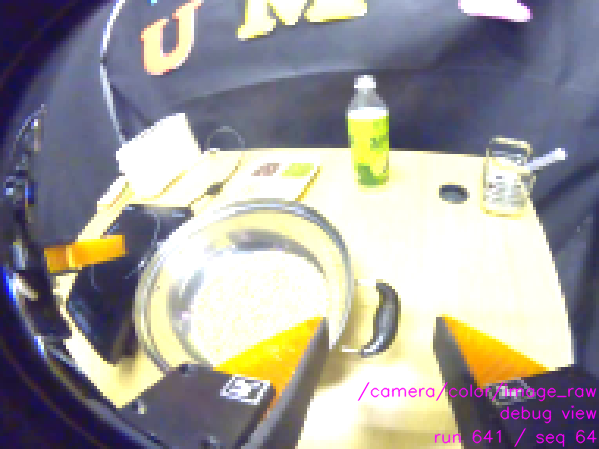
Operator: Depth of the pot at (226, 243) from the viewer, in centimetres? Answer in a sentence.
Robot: Relative to the camera, the pot at (226, 243) sits at a depth of 37.1 centimeters.
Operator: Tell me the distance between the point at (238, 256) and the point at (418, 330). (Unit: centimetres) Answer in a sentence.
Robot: Measured point to point, the point at (238, 256) and the point at (418, 330) are 26.1 centimeters apart.
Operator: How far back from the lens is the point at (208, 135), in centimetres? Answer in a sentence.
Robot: The distance from the camera to the point at (208, 135) is 81.8 centimeters.
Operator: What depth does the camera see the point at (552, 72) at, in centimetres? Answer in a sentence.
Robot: Looking through the camera, the point at (552, 72) is about 27.6 centimeters away.
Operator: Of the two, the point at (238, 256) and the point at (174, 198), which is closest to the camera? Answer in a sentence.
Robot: The point at (238, 256) and the point at (174, 198) differ in depth, and the closer of them is the point at (238, 256).
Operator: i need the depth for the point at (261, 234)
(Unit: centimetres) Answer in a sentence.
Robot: The z-distance from the camera to the point at (261, 234) is 36.7 centimeters.
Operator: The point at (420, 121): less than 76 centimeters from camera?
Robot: Yep
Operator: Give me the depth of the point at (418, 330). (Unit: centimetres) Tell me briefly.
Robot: The point at (418, 330) is at a depth of 23.7 centimeters.
